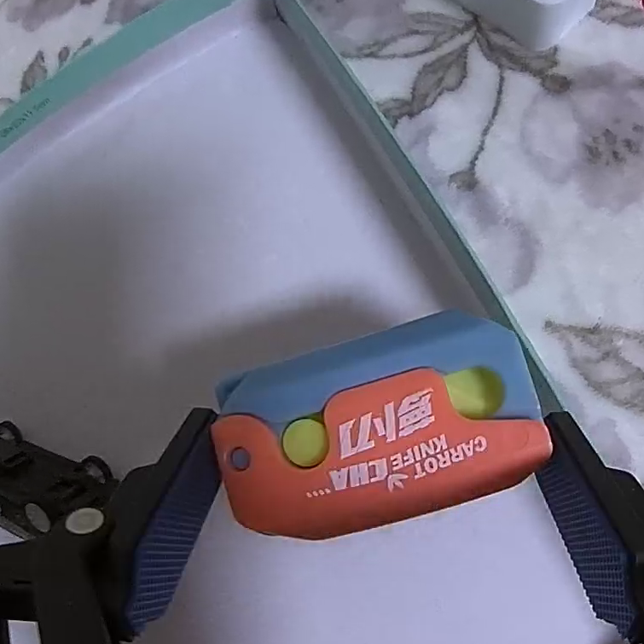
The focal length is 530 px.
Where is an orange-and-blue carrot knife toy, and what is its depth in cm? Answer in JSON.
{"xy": [383, 443], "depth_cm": 10.2}
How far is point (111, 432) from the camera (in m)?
0.16
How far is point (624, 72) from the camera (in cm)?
18.2
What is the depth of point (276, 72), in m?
0.19
